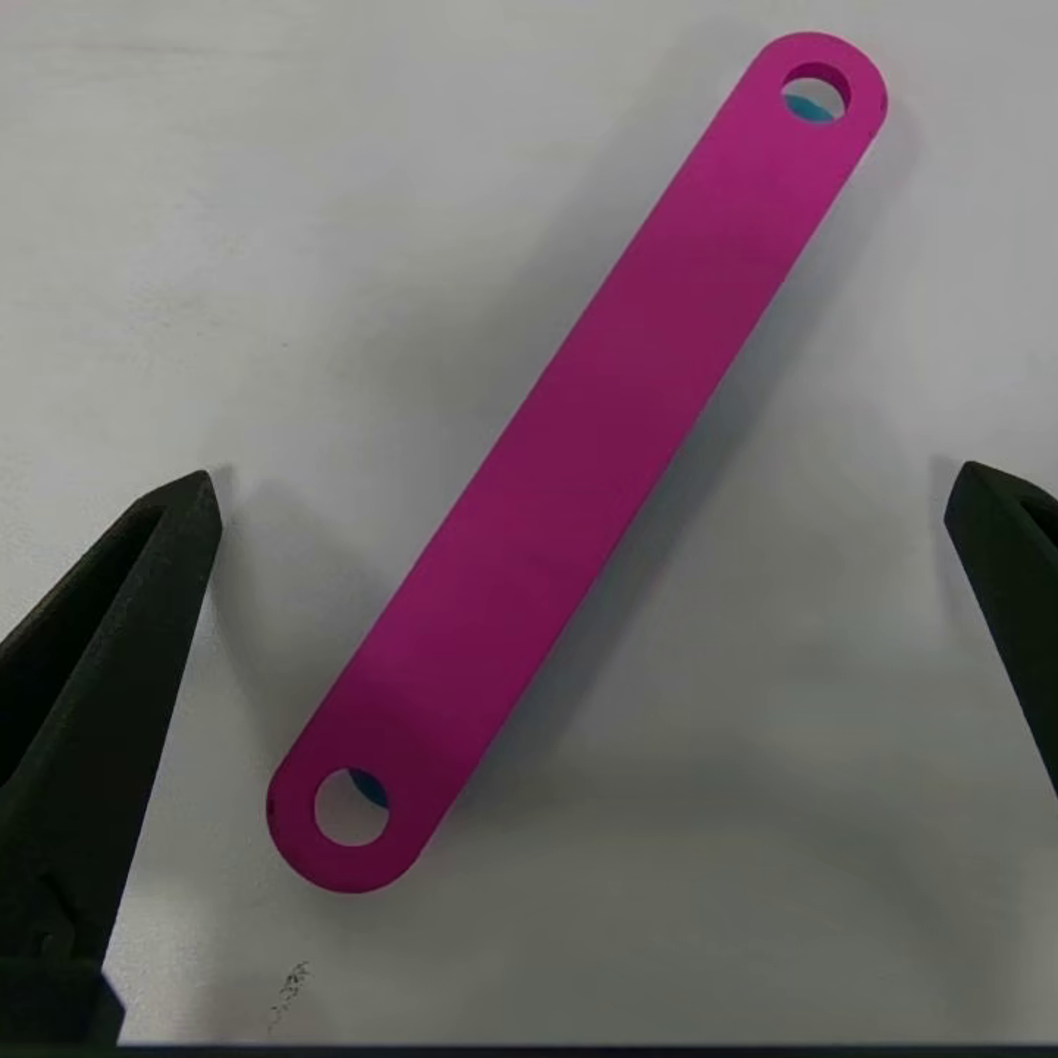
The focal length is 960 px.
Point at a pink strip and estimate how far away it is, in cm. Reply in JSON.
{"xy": [440, 670], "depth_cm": 11.7}
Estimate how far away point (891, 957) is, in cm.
12.4
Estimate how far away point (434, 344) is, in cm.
13.7
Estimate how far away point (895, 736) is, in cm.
12.9
